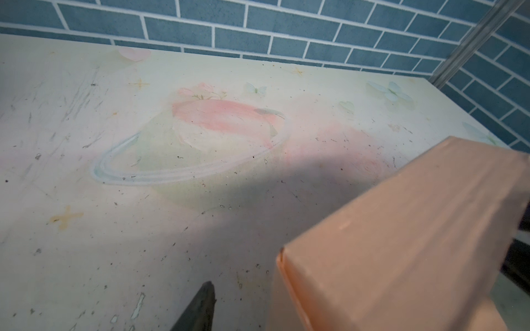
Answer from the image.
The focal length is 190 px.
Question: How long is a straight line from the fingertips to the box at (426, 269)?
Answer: 7.0 cm away.

